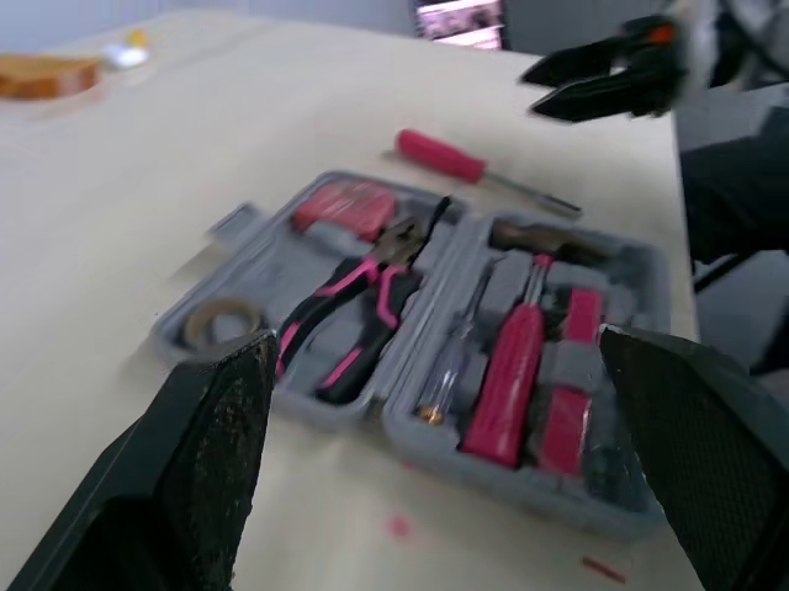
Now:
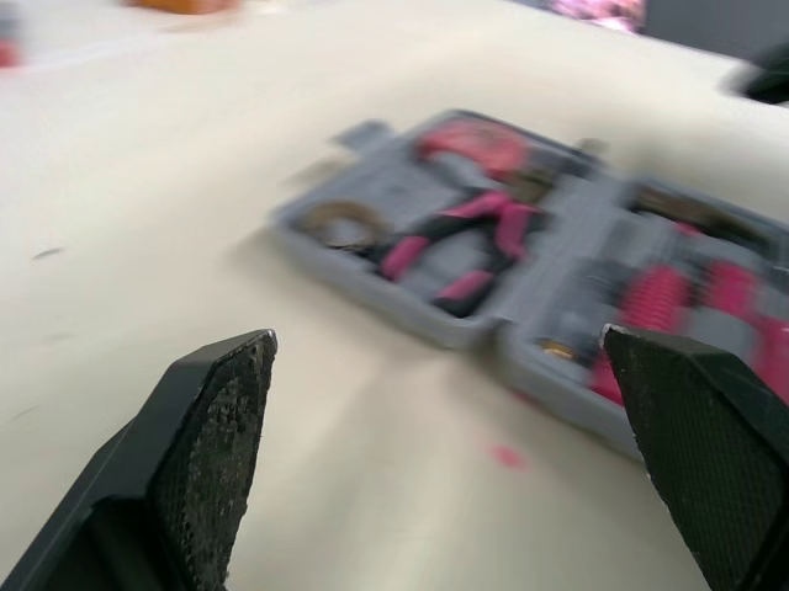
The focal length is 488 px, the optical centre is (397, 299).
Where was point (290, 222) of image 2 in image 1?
[174, 333]
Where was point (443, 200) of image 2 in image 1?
[324, 275]
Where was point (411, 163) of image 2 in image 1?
[291, 240]
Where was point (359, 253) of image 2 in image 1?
hidden
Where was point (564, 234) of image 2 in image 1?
[436, 290]
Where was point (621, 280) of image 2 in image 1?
[491, 327]
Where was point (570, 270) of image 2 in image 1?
[443, 328]
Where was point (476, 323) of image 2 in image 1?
[361, 404]
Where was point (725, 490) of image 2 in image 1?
on the gripper
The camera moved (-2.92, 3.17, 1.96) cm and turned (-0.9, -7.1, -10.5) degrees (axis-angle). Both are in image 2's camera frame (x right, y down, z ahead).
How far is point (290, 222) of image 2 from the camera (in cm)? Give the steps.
Same point in image 1: (174, 333)
Lens distortion: small
Corrected for the turn = (174, 333) rotated by (0.9, 7.1, 10.5) degrees = (242, 290)
Parallax in y = 290 - 222 = 68 px
Pixels from centre = 290 - 299 = -9 px
Depth = (focal length · move down - pixels from centre · move ahead) / parallax = (488 · 3.17 - (-9) · 1.96) / 68 = (1546.96 - (-17.64)) / 68 = 1564.6 / 68 = 23.0 cm
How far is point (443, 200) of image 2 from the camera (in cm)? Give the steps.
Same point in image 1: (324, 275)
Lens distortion: small
Corrected for the turn = (324, 275) rotated by (0.9, 7.1, 10.5) degrees = (391, 260)
Parallax in y = 260 - 200 = 60 px
Pixels from centre = 260 - 299 = -39 px
Depth = (focal length · move down - pixels from centre · move ahead) / parallax = (488 · 3.17 - (-39) · 1.96) / 60 = (1546.96 - (-76.44)) / 60 = 1623.4 / 60 = 27.1 cm
